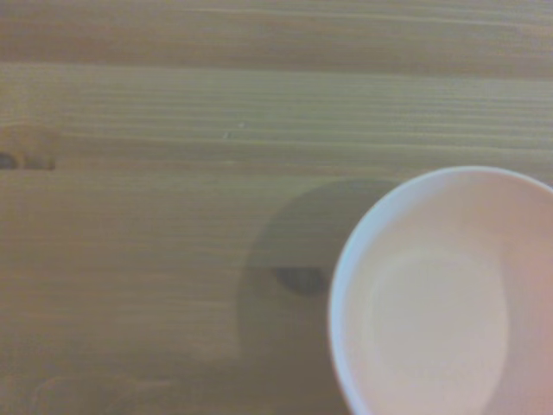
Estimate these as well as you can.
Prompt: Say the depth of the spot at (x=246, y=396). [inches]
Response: Approximately 9.8 inches.

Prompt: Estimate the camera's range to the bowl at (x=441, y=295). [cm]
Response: Approximately 26.6 centimetres.

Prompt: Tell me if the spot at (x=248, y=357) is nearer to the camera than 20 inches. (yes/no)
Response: Yes.

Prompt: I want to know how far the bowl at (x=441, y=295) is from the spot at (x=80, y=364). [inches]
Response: Approximately 6.9 inches.

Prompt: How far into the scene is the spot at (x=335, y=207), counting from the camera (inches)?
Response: Approximately 11.1 inches.

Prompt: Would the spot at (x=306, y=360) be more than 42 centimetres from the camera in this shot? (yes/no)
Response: No.

